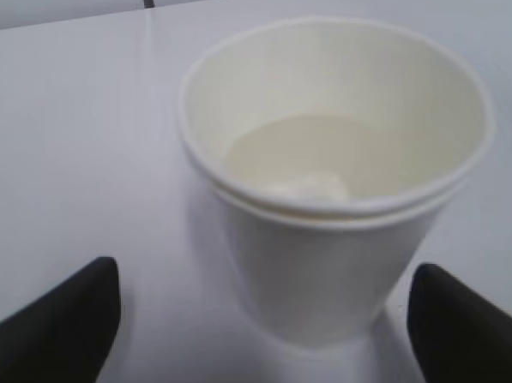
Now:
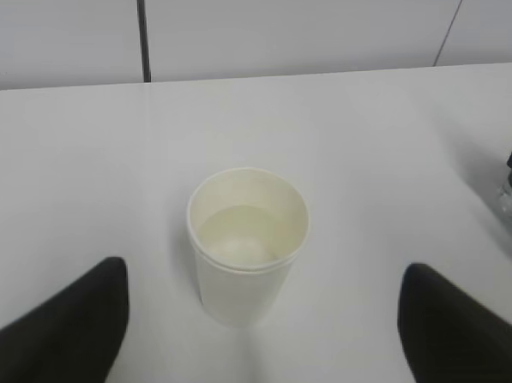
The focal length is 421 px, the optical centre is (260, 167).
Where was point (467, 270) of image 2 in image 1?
out of view
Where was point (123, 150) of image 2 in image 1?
[114, 86]
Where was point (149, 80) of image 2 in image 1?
[151, 5]
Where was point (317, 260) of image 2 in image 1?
[456, 220]
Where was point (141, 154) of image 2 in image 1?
[139, 90]
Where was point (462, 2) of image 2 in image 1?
out of view
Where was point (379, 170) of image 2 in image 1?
out of view
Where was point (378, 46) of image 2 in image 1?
out of view
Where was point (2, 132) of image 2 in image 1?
out of view
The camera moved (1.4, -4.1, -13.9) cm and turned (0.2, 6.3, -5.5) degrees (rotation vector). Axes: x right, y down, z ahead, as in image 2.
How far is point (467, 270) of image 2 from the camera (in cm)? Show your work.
In image 1: out of view, so can't triangulate
Depth by eye ≈ 32.3 cm
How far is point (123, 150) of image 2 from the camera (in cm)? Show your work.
In image 1: (114, 86)
Lens distortion: small
Without the rotation = (114, 86) rotated by (-0.2, -6.3, 5.5) degrees = (69, 67)
Disparity in y = 67 - 150 = -83 px
Pixels from centre = 67 - 167 = -100 px
Depth = (focal length × move down - pixels from centre × move ahead) / disparity = (421 × (-4.1) - (-100) × (-13.9)) / (-83) = (-1726.1 - 1390) / (-83) = -3116.1 / (-83) = 37.5 cm
